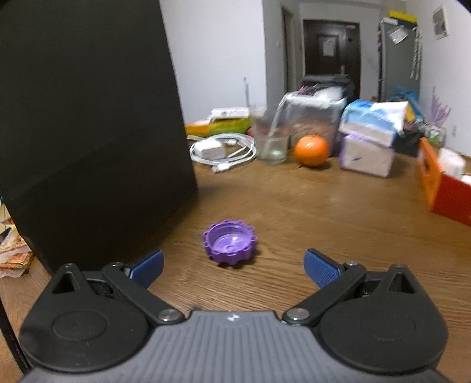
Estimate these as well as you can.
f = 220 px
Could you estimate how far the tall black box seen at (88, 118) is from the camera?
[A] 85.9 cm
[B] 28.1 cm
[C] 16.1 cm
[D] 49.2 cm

[C]

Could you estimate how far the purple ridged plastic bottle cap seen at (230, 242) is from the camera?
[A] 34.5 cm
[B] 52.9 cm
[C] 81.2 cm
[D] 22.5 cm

[D]

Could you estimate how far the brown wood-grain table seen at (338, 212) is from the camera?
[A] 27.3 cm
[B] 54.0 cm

[A]

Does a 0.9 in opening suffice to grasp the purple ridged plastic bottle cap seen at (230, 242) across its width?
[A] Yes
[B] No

[B]

